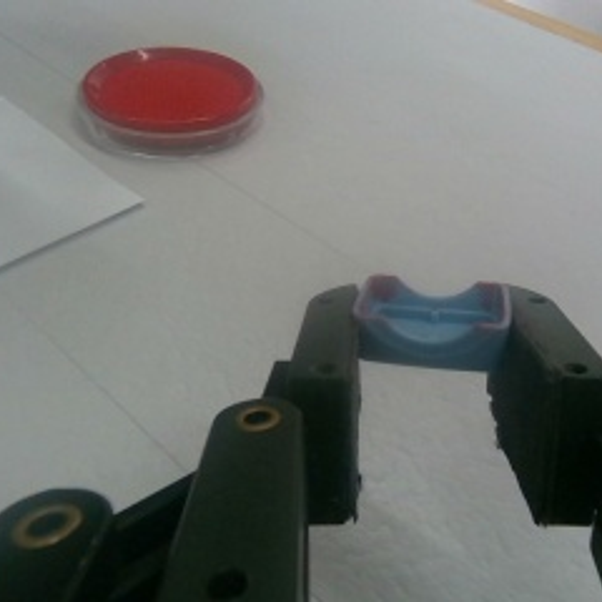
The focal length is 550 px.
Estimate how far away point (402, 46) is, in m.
0.343
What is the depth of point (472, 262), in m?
0.209
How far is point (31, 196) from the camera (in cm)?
20.0
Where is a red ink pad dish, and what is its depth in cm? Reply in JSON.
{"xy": [169, 99], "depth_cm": 23.7}
